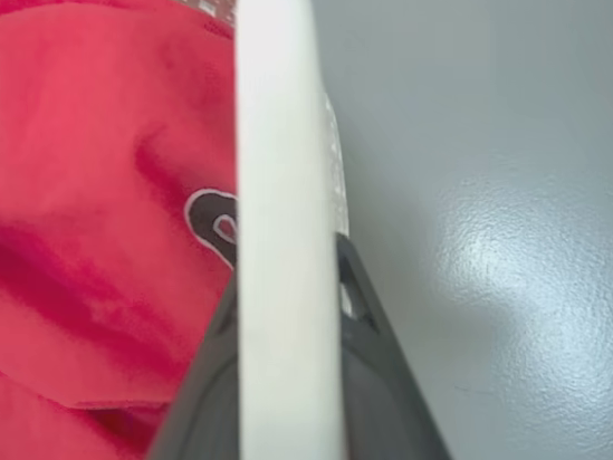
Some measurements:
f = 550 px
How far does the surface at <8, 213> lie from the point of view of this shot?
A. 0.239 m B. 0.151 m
B.
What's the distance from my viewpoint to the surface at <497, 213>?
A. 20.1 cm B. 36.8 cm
A.
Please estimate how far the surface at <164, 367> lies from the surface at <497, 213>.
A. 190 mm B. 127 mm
B.
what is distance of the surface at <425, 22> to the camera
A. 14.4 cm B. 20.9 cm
B.
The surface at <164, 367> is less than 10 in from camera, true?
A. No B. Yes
B.
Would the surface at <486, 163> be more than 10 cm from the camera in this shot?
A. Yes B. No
A.
